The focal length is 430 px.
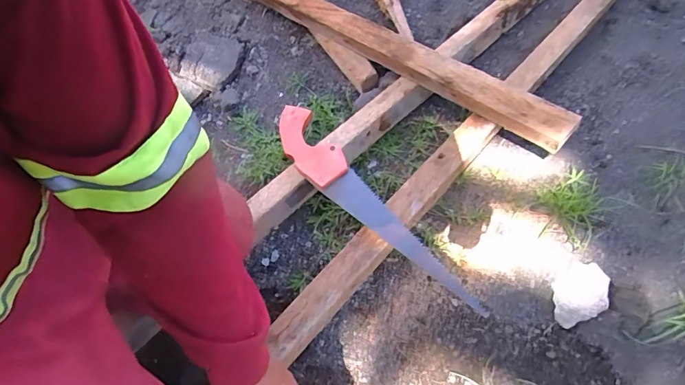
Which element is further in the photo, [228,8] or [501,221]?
[228,8]

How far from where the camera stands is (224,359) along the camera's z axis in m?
0.39

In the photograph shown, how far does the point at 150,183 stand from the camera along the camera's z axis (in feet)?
0.94

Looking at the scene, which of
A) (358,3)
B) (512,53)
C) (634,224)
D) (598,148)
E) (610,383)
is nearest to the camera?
(610,383)

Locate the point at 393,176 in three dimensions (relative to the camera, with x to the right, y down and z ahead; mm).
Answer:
(87, -28, 732)

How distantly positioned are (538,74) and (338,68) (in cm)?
38.9

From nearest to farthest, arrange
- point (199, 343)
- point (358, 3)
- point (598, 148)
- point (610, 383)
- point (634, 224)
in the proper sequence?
point (199, 343), point (610, 383), point (634, 224), point (598, 148), point (358, 3)

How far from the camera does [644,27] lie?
787 mm

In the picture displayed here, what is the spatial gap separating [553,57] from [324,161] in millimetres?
433

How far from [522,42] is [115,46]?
0.76 metres

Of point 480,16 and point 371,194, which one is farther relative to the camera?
point 480,16

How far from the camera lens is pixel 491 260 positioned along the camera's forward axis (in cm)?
63.6

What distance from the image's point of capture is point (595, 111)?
28.53 inches

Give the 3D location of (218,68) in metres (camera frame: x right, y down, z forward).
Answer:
(-0.274, -0.274, 0.939)

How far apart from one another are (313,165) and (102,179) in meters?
0.42

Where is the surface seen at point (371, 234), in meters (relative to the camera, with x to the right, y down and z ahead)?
(0.040, 0.058, 0.598)

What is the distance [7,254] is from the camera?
0.938ft

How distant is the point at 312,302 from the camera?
0.56 m

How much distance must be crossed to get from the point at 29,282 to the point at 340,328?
38.2cm

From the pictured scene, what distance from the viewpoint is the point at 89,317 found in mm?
428

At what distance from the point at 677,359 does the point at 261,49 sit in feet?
2.96

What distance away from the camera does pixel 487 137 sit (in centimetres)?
68.1
